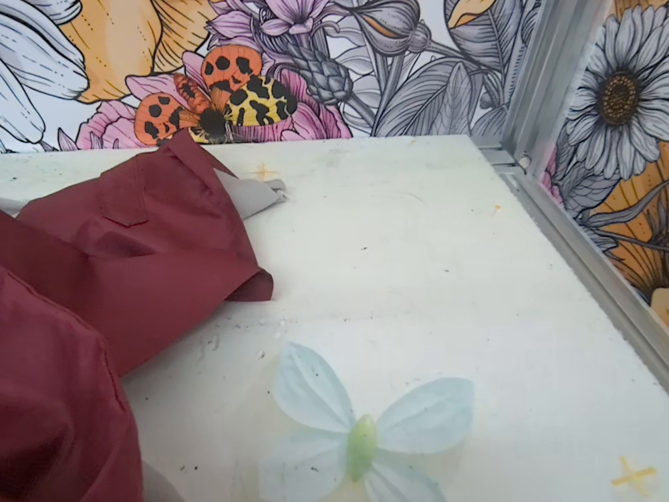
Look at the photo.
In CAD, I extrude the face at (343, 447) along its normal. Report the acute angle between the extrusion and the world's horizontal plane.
89 degrees
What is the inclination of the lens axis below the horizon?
39 degrees
